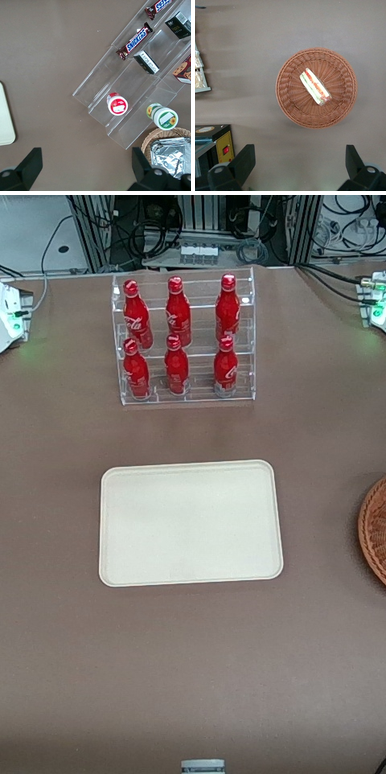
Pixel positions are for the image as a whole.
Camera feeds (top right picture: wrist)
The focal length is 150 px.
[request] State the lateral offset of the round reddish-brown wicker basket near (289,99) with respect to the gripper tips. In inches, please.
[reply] left: 3.0
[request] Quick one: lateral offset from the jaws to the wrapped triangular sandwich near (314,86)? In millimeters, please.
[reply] right: 20
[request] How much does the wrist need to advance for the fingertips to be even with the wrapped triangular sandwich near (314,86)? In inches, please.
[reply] 13.9
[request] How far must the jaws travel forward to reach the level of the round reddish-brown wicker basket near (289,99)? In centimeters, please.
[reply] 44.1
